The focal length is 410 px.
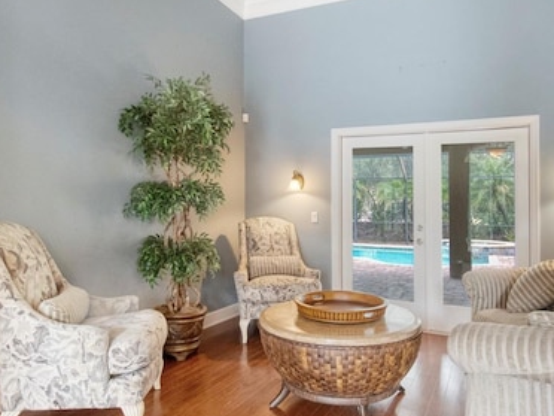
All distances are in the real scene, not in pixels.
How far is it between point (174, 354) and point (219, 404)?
0.84m

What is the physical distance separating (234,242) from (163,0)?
8.50ft

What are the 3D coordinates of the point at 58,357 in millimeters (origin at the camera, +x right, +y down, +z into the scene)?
(-1071, 726, 2127)

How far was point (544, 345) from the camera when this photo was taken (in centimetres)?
138

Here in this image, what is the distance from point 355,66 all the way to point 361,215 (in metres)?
1.63

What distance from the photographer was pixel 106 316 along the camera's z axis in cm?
270

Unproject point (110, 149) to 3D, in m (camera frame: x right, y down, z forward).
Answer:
(-1.29, -0.46, 3.26)

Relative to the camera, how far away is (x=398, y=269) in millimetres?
4348

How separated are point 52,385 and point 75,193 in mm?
1344

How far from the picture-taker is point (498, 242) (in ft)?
12.7

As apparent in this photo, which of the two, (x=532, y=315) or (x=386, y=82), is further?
(x=386, y=82)

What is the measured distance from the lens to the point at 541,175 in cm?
363

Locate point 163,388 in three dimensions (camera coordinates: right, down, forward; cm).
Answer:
(-78, 124, 297)

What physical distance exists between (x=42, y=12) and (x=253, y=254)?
2.78 metres

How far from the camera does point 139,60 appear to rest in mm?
3482

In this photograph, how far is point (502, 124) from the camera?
12.3 ft

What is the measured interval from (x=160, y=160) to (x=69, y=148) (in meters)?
0.72

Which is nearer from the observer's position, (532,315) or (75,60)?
(532,315)

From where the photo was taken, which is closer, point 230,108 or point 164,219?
point 164,219

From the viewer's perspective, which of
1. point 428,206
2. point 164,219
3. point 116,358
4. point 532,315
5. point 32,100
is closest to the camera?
point 532,315

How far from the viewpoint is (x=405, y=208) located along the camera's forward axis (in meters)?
4.27

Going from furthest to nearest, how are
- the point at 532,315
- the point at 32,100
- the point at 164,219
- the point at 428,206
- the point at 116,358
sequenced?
1. the point at 428,206
2. the point at 164,219
3. the point at 32,100
4. the point at 116,358
5. the point at 532,315

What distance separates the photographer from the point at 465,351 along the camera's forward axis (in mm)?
1465
